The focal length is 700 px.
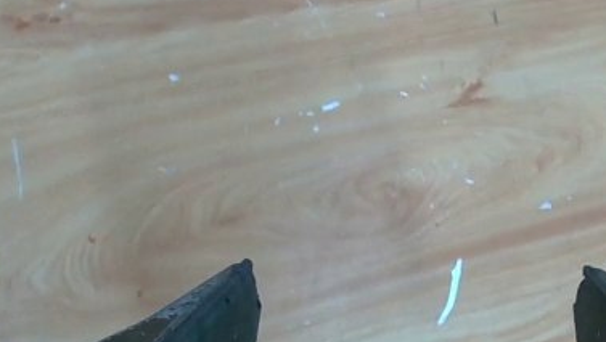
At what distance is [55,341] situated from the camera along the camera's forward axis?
288mm

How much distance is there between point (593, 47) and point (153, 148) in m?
0.24

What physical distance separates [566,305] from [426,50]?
0.498 ft

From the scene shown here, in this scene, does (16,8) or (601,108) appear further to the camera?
(601,108)

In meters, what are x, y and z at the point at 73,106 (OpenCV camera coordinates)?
(-0.091, -0.026, 0.302)

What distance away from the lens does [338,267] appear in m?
0.32

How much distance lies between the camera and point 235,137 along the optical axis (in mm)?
317

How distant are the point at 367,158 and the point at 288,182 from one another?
40 millimetres

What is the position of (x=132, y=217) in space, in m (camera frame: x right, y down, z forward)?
(-0.068, 0.020, 0.301)

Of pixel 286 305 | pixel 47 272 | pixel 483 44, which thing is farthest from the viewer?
pixel 483 44

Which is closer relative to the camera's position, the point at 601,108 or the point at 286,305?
the point at 286,305

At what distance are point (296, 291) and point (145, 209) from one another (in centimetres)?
7.3

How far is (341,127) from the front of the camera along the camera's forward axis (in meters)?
0.33

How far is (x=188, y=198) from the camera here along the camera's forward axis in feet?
1.01

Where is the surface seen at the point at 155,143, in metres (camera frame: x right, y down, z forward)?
(-0.060, -0.011, 0.308)

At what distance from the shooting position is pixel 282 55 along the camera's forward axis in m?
0.33

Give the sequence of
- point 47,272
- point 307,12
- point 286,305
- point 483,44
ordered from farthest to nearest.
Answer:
point 483,44 > point 307,12 > point 286,305 > point 47,272

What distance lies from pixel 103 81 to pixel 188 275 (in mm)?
88

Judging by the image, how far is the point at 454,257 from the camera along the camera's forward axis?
33.4 centimetres

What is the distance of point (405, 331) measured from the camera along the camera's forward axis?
32.3 centimetres

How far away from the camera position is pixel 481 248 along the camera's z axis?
0.34m

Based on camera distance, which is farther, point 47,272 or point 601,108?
point 601,108
